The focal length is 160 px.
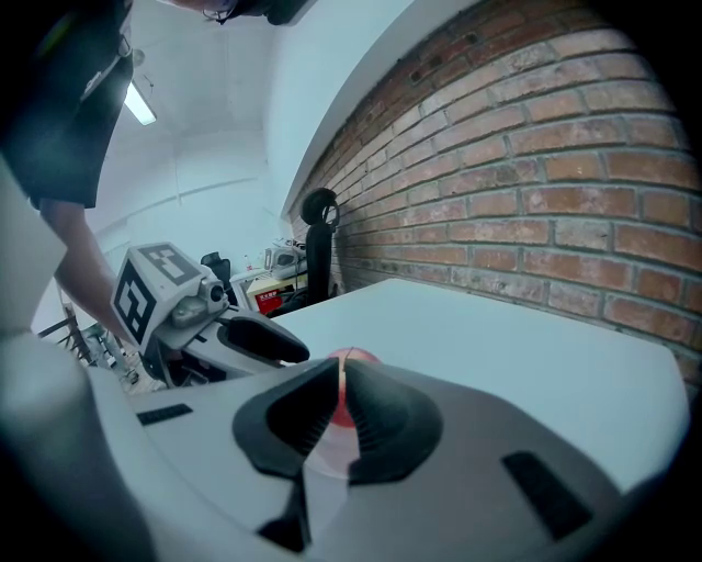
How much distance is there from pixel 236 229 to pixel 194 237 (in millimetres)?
600

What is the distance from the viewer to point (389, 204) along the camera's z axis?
0.547 m

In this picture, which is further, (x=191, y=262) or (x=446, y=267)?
(x=446, y=267)

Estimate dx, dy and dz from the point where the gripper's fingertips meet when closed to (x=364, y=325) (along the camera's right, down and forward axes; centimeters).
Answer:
(4.9, 4.8, 25.7)

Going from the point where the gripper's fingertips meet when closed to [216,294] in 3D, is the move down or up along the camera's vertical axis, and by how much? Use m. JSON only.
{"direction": "up", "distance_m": 0.038}

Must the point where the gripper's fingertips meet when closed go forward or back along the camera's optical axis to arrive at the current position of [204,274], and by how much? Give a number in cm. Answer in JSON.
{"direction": "forward", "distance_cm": 3.7}

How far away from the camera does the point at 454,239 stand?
379mm

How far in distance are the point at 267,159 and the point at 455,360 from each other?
2936mm

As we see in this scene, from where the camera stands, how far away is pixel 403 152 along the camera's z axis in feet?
1.389

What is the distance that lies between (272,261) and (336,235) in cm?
44.5

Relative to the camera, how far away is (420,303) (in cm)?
40.3

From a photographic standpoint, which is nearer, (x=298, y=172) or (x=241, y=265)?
(x=298, y=172)

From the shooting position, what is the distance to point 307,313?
0.476 meters

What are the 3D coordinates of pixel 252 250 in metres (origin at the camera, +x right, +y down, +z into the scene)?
(-1.300, -0.413, 2.136)

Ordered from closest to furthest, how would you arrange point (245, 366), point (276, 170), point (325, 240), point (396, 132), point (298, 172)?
1. point (245, 366)
2. point (396, 132)
3. point (325, 240)
4. point (298, 172)
5. point (276, 170)

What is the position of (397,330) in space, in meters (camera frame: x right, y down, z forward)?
(0.104, 0.102, 0.320)

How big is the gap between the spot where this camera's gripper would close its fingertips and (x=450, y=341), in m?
0.242

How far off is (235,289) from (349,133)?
182.3 centimetres

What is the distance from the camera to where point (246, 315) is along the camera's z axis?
187mm

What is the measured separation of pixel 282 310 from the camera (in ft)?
2.382

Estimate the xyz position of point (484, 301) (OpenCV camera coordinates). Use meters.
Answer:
(0.328, 0.050, 0.327)

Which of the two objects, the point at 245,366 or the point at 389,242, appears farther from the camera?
the point at 389,242

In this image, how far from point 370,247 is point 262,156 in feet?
8.279

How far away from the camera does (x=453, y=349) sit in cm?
23.1

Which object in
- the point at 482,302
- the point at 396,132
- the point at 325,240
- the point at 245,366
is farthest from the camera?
the point at 325,240

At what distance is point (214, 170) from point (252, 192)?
2.236 feet

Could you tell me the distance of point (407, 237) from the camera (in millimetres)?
523
